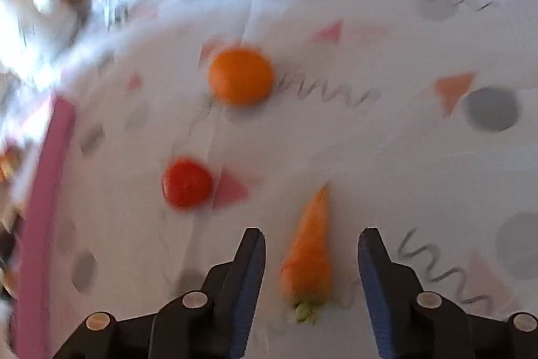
Query: For a 0.9 inches opening, is the small orange at (239, 71) narrow enough? Return a boolean.
Result: False
Query: What's the camera's distance to the tomato at (188, 182)?
Result: Roughly 6.5 inches.
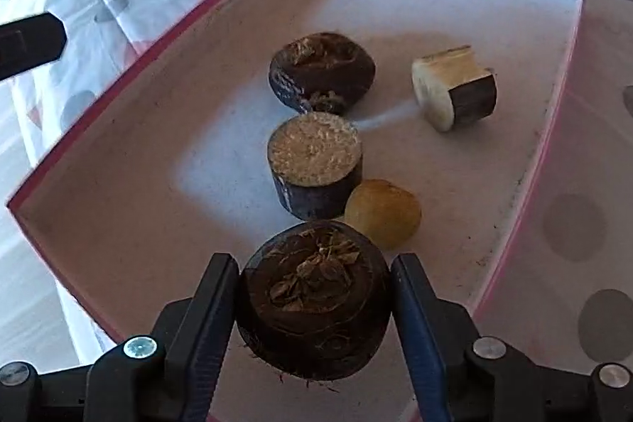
Query: For a 2 inches opening, is the dark brown round husked fruit at (312, 298) narrow enough? Return a boolean.
Result: True
Query: What's the camera's distance to the dark brown round husked fruit at (312, 298)?
Result: Roughly 4.1 inches.
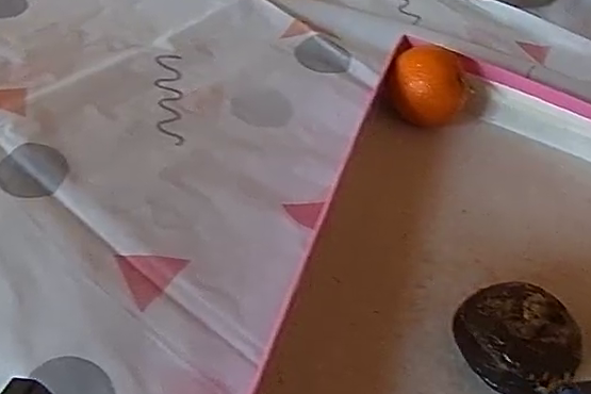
Query: For a 2 inches opening, is the orange at (427, 89) narrow enough? Return a boolean.
Result: True
Query: What's the camera's distance to the orange at (427, 89)?
Result: Roughly 11.5 inches.
